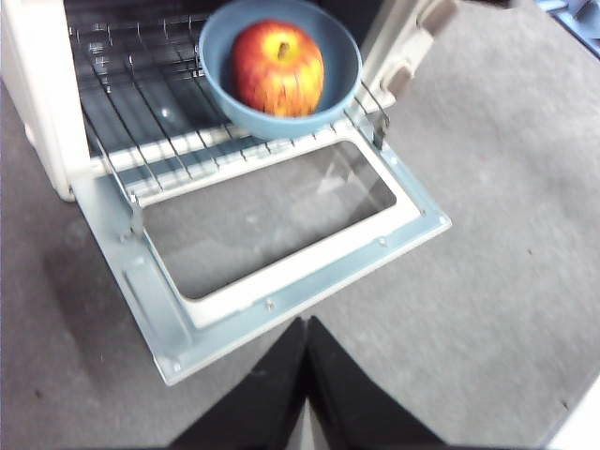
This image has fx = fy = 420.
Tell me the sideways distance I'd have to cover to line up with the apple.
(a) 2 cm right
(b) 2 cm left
(b) 2 cm left
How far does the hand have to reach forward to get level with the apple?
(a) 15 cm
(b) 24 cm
(b) 24 cm
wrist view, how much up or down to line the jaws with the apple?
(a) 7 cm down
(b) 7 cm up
(b) 7 cm up
